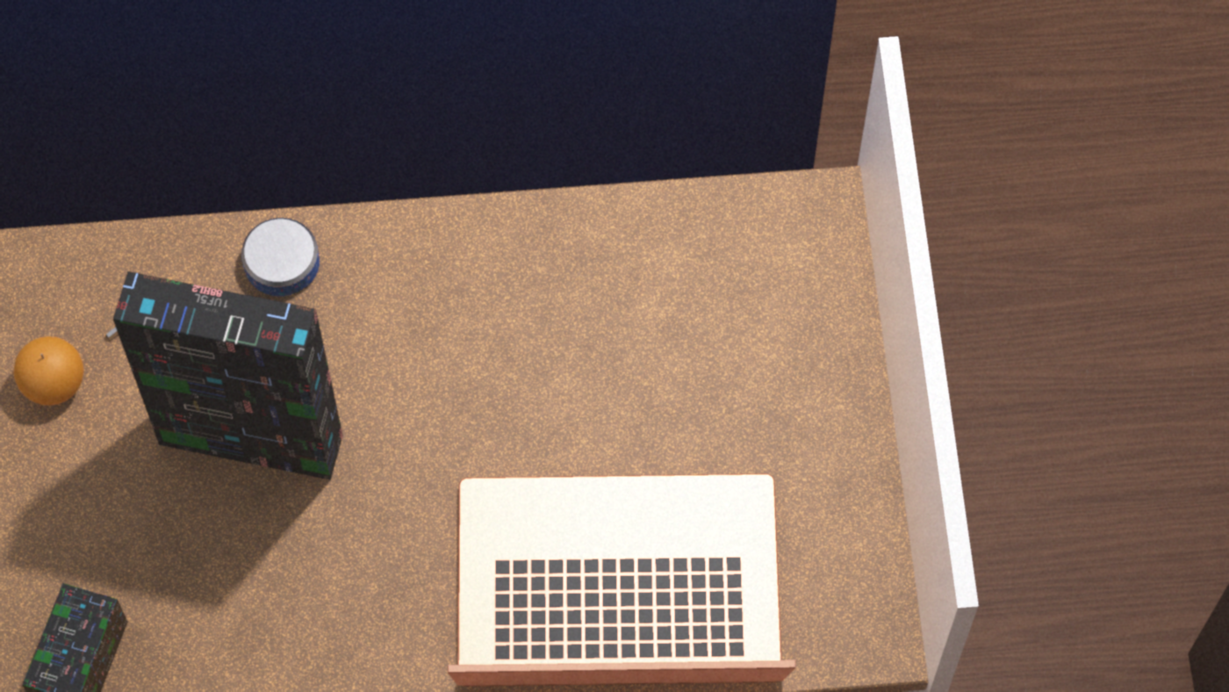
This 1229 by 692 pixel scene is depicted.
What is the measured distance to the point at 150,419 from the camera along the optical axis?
3.157m

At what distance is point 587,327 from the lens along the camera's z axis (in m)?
3.284

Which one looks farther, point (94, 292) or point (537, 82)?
point (537, 82)

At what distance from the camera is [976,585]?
13.156ft

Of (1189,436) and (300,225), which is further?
(1189,436)

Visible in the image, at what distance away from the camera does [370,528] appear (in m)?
3.187

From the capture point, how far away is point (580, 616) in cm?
313.4

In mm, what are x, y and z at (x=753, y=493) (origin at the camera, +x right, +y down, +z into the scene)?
(150, 159, 3192)

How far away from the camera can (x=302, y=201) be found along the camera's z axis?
4.002 meters

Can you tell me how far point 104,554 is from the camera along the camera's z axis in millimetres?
3174

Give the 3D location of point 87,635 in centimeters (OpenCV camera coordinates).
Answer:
(-54.5, 29.9, 305.7)

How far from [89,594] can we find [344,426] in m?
0.343

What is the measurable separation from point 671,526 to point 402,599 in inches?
11.73

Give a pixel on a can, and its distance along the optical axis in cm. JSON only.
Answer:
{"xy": [280, 256], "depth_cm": 327.9}

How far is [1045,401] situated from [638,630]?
116.8 centimetres

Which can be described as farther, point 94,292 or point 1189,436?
point 1189,436

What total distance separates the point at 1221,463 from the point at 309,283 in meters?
1.436

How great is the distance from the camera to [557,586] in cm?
314.7
